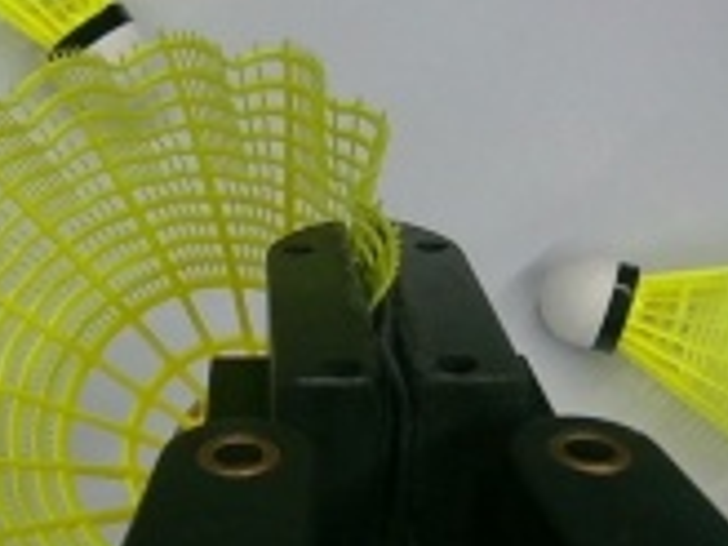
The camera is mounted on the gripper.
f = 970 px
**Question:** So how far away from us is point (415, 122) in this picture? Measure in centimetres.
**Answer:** 30.7 centimetres

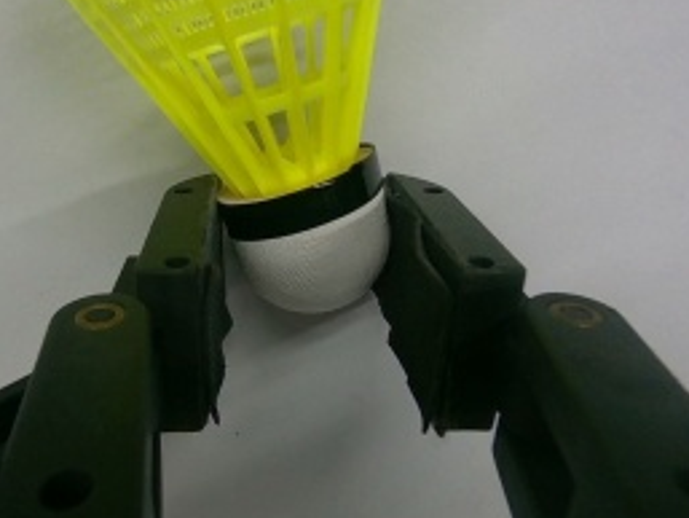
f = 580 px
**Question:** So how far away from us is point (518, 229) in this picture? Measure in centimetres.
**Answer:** 12.4 centimetres

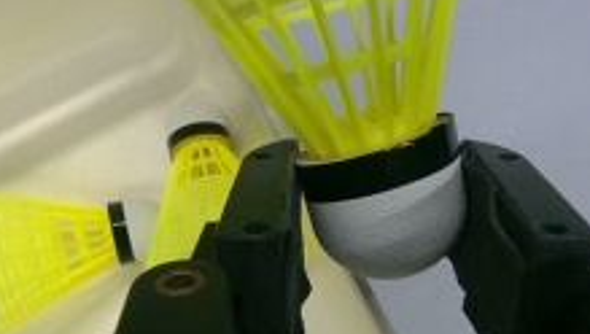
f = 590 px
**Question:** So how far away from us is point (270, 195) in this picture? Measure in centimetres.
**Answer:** 9.1 centimetres

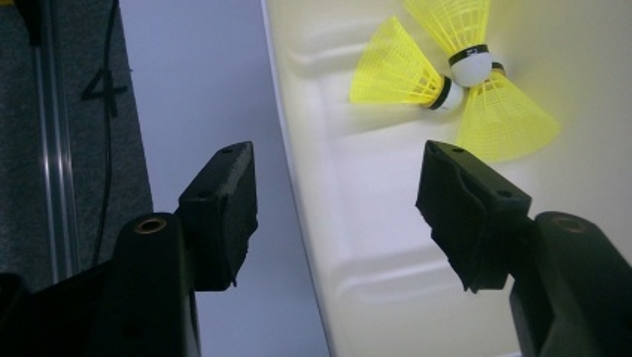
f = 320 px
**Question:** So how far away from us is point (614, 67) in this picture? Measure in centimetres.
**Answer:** 17.6 centimetres

